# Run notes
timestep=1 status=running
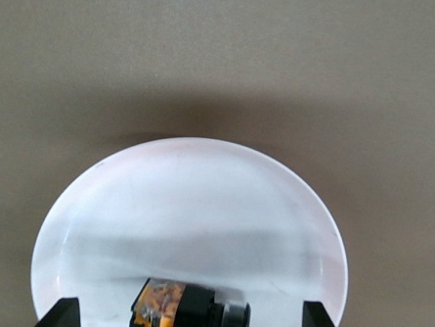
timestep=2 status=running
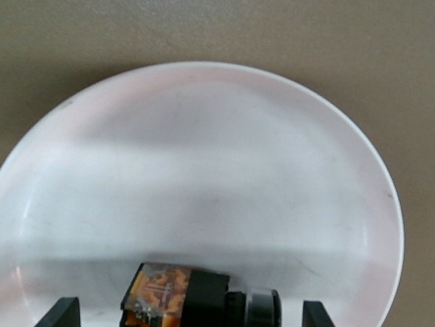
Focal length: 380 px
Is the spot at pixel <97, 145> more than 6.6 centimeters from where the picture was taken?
yes

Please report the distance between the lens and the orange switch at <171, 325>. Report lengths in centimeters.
15.1 centimeters

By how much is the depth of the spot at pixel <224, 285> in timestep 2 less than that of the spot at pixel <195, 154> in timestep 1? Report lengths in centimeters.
4.4 centimeters

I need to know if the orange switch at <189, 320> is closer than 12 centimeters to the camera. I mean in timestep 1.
no

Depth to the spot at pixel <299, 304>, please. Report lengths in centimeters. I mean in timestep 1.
24.3 centimeters

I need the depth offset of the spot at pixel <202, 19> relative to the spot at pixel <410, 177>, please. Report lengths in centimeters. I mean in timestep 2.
-2.7 centimeters

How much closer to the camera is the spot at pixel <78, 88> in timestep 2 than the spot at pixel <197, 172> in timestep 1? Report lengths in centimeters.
6.1 centimeters

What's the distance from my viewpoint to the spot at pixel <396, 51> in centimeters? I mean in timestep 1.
21.0 centimeters

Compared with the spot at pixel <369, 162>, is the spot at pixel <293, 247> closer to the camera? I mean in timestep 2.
no

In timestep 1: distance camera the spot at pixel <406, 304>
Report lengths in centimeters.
24.8 centimeters

